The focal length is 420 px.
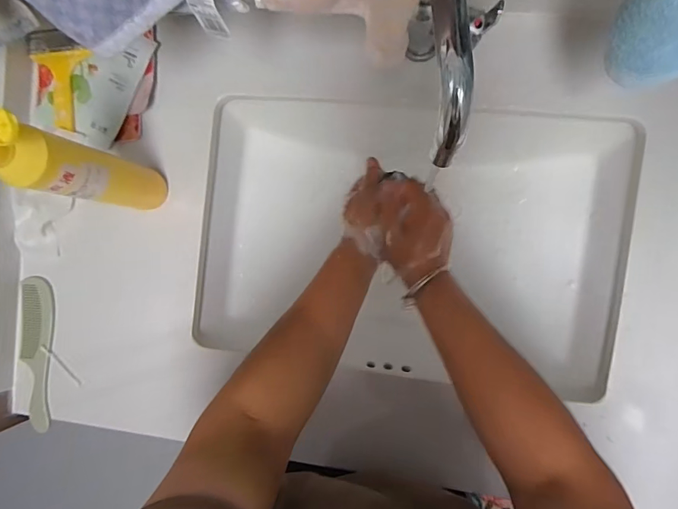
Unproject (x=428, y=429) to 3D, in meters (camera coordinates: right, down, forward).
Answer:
(0.115, 0.225, 0.524)

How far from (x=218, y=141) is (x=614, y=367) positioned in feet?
1.870

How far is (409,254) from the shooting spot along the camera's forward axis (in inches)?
16.94

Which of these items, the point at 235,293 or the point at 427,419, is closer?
the point at 427,419

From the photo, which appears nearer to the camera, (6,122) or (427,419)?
(6,122)

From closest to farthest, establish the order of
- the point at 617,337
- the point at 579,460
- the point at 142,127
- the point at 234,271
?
1. the point at 579,460
2. the point at 617,337
3. the point at 142,127
4. the point at 234,271

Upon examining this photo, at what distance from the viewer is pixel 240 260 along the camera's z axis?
648 mm

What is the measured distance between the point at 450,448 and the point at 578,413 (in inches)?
6.24

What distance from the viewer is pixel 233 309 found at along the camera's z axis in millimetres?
648

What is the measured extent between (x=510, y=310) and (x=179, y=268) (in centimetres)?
49.4

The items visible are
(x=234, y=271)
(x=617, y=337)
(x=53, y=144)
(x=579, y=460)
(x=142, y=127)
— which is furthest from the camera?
(x=234, y=271)

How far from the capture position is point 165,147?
57.4cm

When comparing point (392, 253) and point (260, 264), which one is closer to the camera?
point (392, 253)

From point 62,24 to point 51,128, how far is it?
28.5 cm

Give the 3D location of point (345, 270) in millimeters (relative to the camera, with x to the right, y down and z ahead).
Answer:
(8, 17, 421)

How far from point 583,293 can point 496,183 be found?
19.5 cm

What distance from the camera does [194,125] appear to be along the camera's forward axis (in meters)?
0.567

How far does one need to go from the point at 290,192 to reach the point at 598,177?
0.440m

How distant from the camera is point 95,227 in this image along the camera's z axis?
0.600 meters

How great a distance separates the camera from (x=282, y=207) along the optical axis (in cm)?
68.2

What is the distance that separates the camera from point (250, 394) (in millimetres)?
356

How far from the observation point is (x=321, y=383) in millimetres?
392

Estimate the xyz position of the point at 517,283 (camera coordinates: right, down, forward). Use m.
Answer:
(0.259, 0.043, 0.600)
